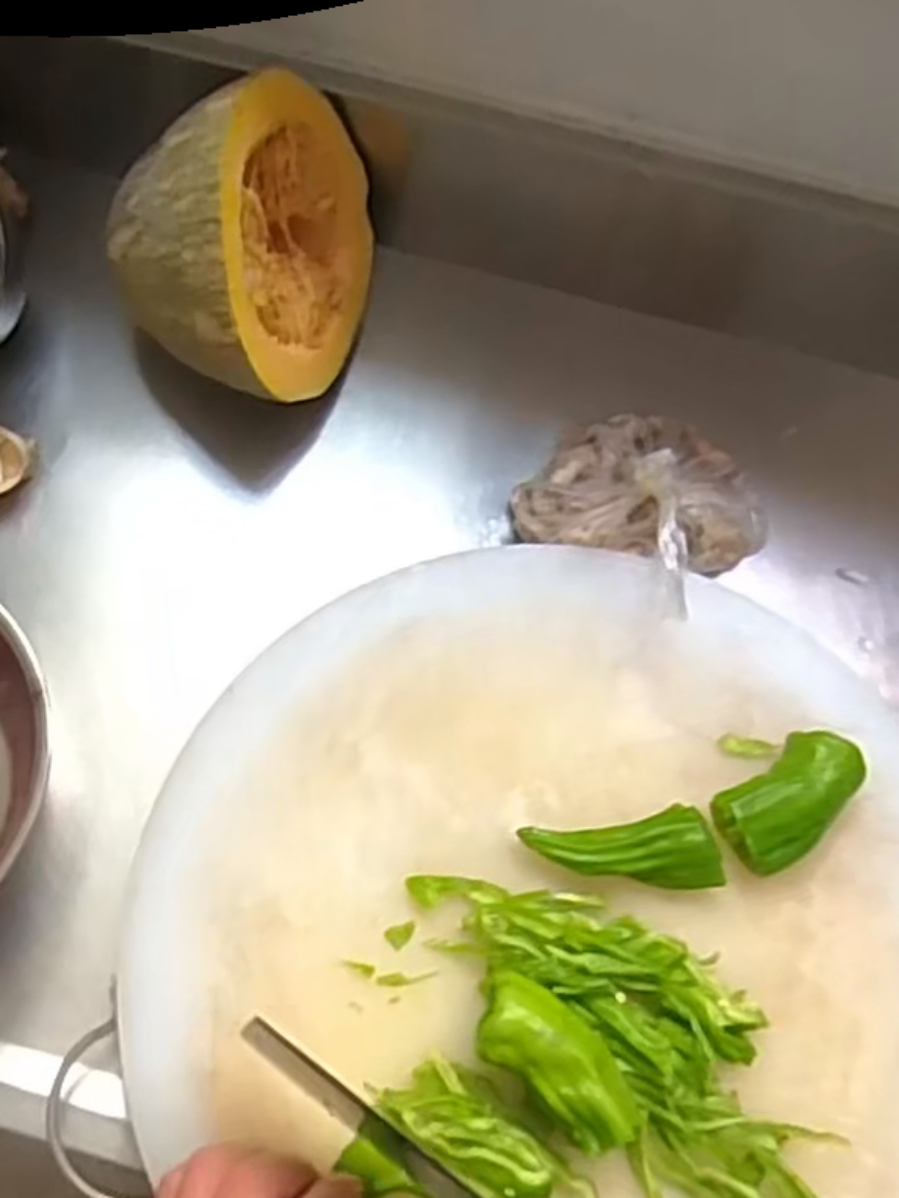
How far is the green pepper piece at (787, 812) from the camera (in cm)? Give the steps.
Edges: (731, 849), (857, 746)
True span ≈ 7.7 cm
Apparent span = √((857 - 731)² + (849 - 746)²) = 163 px
Focal length ≈ 1040 px
Distance from the camera = focal length · true span / apparent span = 1040 · 7.7 / 163 = 49.1 cm
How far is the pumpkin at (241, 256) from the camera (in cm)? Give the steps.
Edges: (267, 69), (267, 401)
True span ≈ 17.8 cm
Apparent span = 401 - 69 = 332 px
Distance from the camera = focal length · true span / apparent span = 1040 · 17.8 / 332 = 55.8 cm
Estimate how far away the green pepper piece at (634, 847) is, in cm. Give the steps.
Edges: (526, 847), (707, 820)
True span ≈ 8.3 cm
Apparent span = √((707 - 526)² + (847 - 820)²) = 183 px
Distance from the camera = focal length · true span / apparent span = 1040 · 8.3 / 183 = 47.2 cm
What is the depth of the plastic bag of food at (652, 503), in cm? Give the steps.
Edges: (553, 453), (759, 552)
True span ≈ 11.8 cm
Apparent span = √((759 - 553)² + (552 - 453)²) = 229 px
Distance from the camera = focal length · true span / apparent span = 1040 · 11.8 / 229 = 53.6 cm
